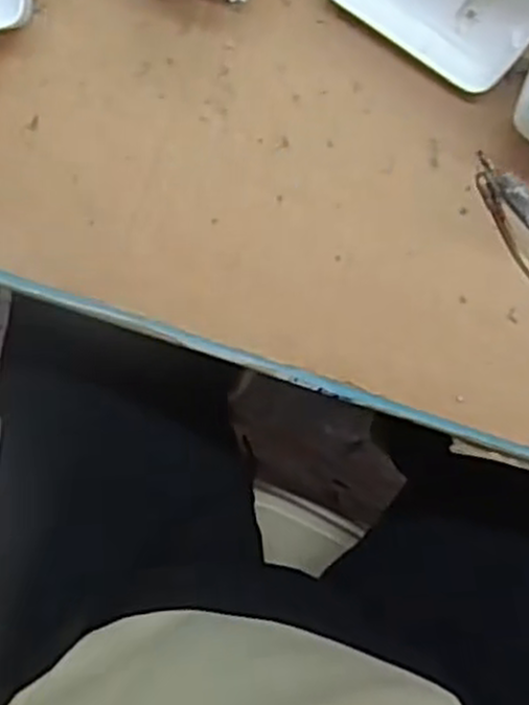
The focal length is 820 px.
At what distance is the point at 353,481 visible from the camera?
42.06 inches

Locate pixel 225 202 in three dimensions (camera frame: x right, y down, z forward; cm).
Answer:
(-1.8, -7.0, 37.6)

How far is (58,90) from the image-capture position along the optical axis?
37.9cm

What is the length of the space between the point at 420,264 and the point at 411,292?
0.046 ft

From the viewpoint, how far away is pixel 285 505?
0.640 m

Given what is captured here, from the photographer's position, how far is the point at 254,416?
42.61 inches

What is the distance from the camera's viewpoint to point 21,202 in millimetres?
373

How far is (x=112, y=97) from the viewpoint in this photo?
0.379 meters

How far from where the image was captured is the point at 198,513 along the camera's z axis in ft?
1.757

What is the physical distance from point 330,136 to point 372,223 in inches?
1.82

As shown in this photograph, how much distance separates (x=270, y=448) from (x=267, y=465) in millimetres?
24

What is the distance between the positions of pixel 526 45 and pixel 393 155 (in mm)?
75

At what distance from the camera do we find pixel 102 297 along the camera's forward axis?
14.55 inches

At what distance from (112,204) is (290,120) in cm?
9.3

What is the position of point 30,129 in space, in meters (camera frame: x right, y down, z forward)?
(-0.111, -0.106, 0.376)

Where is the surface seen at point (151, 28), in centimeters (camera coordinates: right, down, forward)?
(-5.5, -15.7, 38.2)

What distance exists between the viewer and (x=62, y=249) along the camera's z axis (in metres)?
0.371

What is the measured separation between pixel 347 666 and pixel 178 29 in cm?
31.3
